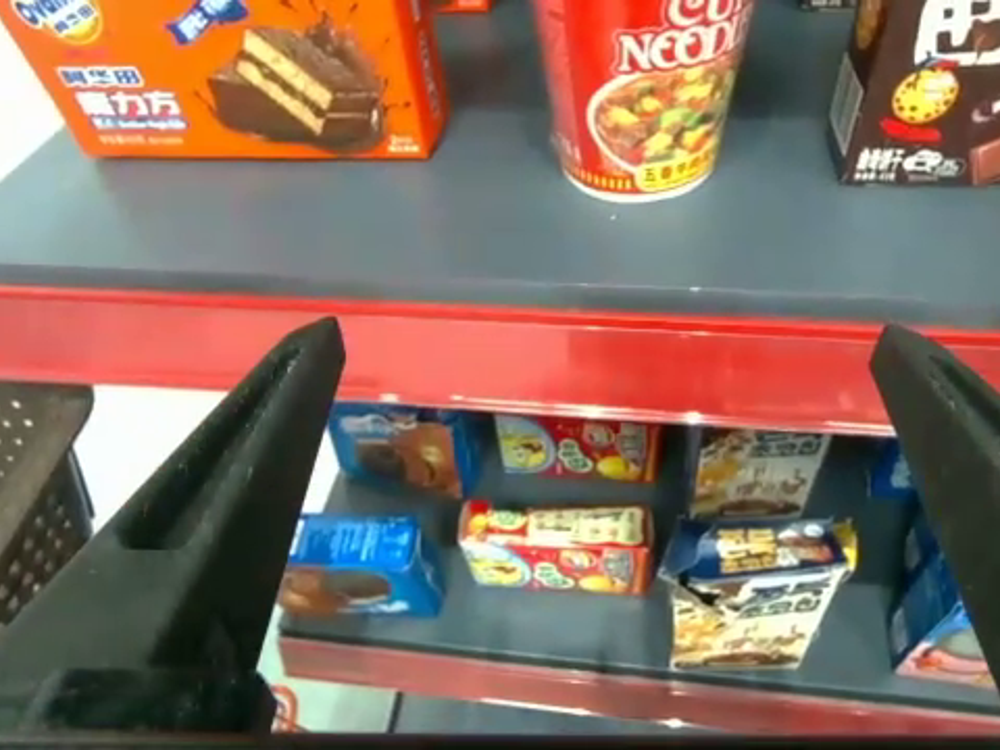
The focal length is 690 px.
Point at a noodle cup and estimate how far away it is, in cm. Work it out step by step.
Pixel: (640, 94)
Edges: (551, 101), (730, 101)
Span in the image = 730 − 551 = 179 px
Real span ≈ 6.6 cm
Depth = focal length × real span ÷ span in the image = 690 × 6.6 ÷ 179 = 25.4 cm
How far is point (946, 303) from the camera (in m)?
0.228
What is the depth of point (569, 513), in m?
0.536
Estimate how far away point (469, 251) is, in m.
0.260
